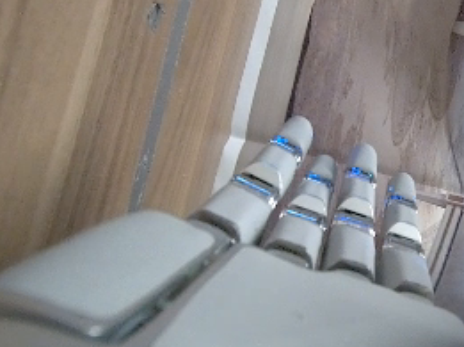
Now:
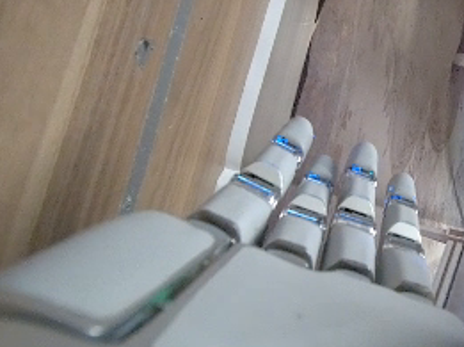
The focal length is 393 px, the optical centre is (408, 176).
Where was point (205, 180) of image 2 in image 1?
[212, 148]
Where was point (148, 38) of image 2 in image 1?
[159, 1]
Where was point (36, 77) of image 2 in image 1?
[63, 34]
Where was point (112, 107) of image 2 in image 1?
[129, 67]
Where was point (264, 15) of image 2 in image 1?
out of view
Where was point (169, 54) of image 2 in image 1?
[178, 18]
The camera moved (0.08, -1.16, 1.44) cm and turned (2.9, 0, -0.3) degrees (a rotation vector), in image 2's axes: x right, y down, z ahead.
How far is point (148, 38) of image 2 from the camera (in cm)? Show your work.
Match in image 1: (159, 1)
Lens distortion: small, but non-square pixels can throw off triangulation
Depth by eye: about 22.3 cm
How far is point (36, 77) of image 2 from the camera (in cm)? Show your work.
Match in image 1: (63, 34)
Lens distortion: small, but non-square pixels can throw off triangulation
Depth by eye: about 15.4 cm
